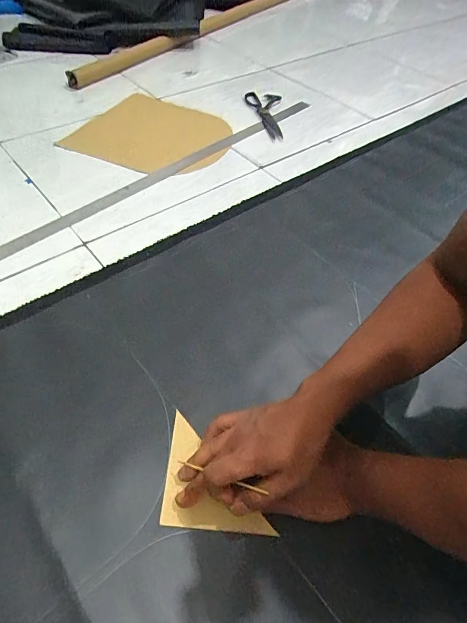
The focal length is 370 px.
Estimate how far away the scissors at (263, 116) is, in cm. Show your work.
Edges: (272, 94), (272, 142)
Actual size across the view ≈ 12.3 cm
Apparent size = 142 - 94 = 48 px
Depth = focal length × actual size / apparent size = 370 × 12.3 / 48 = 94.8 cm
